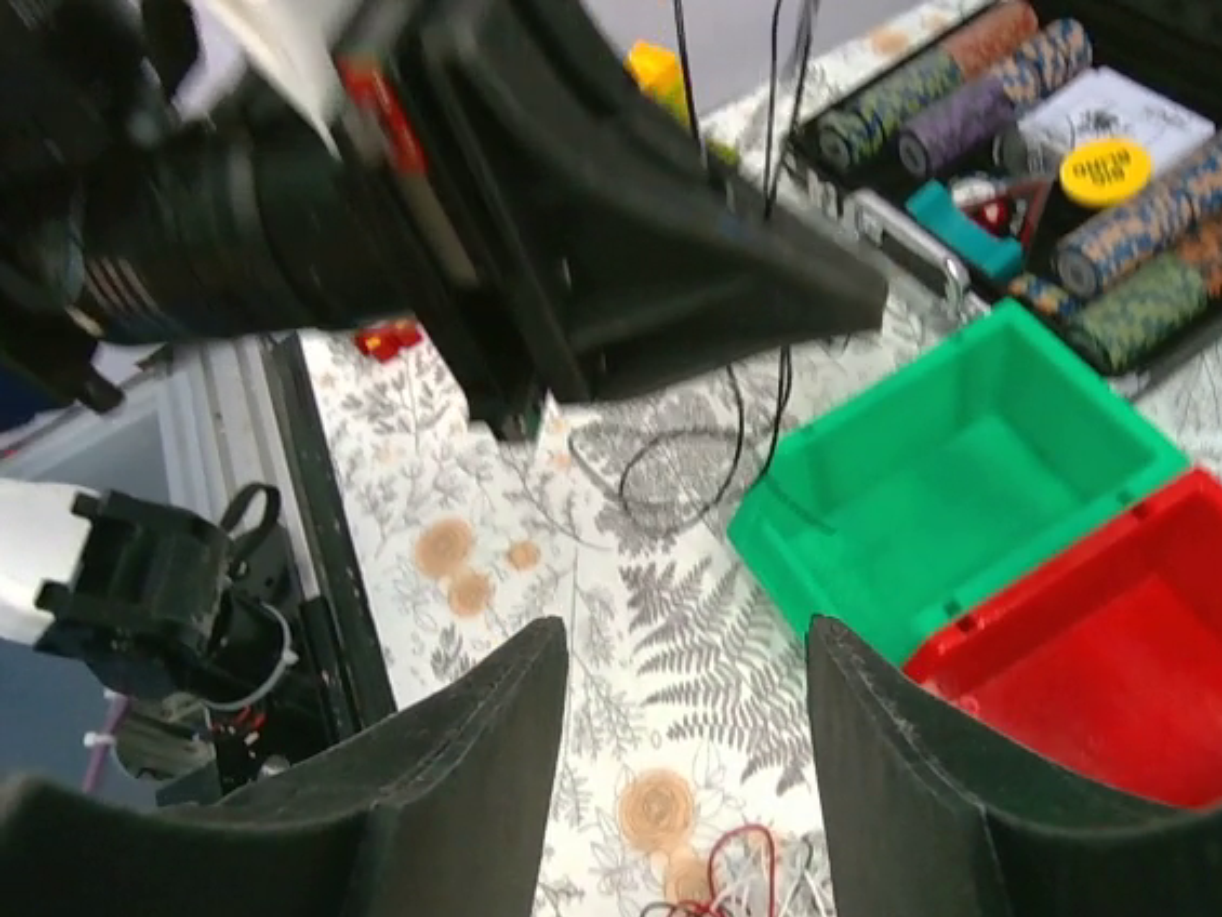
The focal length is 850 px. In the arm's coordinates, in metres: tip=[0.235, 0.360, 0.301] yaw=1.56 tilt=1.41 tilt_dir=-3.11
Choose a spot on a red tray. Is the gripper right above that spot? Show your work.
Red tray: at (1179, 660)
Spot straight below the gripper: (835, 880)
Gap right in the image ≈ 0.169 m
Gap up in the image ≈ 0.091 m
Image right, in the arm's axes = (cos(yaw), sin(yaw)) = (cos(1.56), sin(1.56)) = (0.011, 1.000)
Image up, in the arm's axes = (-sin(yaw), cos(yaw)) = (-1.000, 0.011)
Move = gap right × image right + gap up × image up = 0.169 × (0.011, 1.000) + 0.091 × (-1.000, 0.011) = (-0.089, 0.170) m
Goal = tip + move = (0.235, 0.360) + (-0.089, 0.170) = (0.146, 0.530) m
Length of the move = √((-0.089)² + 0.170²) = 0.192 m
Lined up (within 0.02 m)? 0.192 ≥ 0.02, so no
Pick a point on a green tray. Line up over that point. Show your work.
Green tray: at (991, 453)
Spot straight below the gripper: (835, 880)
Gap right in the image ≈ 0.104 m
Gap up in the image ≈ 0.216 m
Image right, in the arm's axes = (cos(yaw), sin(yaw)) = (cos(1.56), sin(1.56)) = (0.011, 1.000)
Image up, in the arm's axes = (-sin(yaw), cos(yaw)) = (-1.000, 0.011)
Move = gap right × image right + gap up × image up = 0.104 × (0.011, 1.000) + 0.216 × (-1.000, 0.011) = (-0.215, 0.106) m
Goal = tip + move = (0.235, 0.360) + (-0.215, 0.106) = (0.020, 0.466) m
Length of the move = √((-0.215)² + 0.106²) = 0.240 m
Lined up already (within 0.02 m)? 0.240 ≥ 0.02, so no
